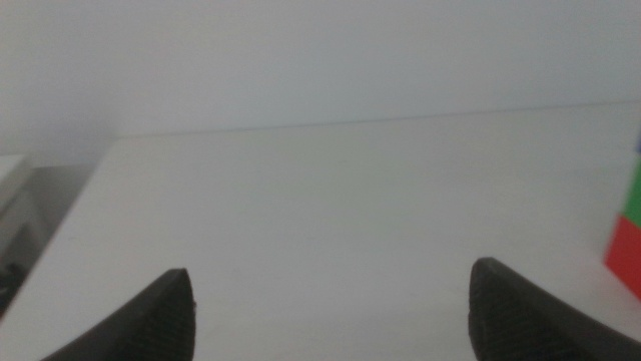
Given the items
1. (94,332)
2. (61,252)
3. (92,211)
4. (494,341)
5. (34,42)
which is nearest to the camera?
(94,332)

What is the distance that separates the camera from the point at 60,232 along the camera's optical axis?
451mm

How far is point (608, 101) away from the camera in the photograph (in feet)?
2.235

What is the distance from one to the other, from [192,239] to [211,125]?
23.5cm

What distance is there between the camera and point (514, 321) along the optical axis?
9.6 centimetres

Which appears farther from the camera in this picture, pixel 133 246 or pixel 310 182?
pixel 310 182

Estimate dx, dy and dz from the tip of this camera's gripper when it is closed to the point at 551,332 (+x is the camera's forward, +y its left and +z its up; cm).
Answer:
(-3.7, -3.8, 0.4)

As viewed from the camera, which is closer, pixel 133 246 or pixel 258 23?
pixel 133 246

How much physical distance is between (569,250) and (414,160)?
0.208 metres

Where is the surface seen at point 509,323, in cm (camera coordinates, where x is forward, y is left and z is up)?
(9.8, -4.1, -3.1)

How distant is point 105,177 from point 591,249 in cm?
51.6

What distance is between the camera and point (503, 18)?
0.600m

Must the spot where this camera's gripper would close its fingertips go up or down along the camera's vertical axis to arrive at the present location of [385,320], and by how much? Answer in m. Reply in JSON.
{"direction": "down", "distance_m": 0.073}

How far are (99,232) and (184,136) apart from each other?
21.8 centimetres

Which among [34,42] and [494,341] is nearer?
[494,341]

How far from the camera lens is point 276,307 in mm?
350

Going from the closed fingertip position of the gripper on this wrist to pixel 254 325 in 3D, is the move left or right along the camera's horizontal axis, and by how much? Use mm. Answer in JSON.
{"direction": "left", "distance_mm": 52}

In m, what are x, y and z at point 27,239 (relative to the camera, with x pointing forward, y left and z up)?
(0.566, 0.363, -0.073)

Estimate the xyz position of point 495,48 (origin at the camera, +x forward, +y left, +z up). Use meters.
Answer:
(0.618, -0.238, 0.179)

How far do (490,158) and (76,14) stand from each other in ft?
1.718

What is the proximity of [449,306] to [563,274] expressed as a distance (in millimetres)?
101

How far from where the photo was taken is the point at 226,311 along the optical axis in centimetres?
34.8

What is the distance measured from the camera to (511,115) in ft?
2.207

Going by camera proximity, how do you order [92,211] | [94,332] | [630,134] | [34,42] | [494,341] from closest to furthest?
[94,332] → [494,341] → [92,211] → [34,42] → [630,134]

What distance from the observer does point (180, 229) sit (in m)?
0.445

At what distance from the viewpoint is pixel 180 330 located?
108 mm

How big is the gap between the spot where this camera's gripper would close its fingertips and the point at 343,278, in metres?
0.260
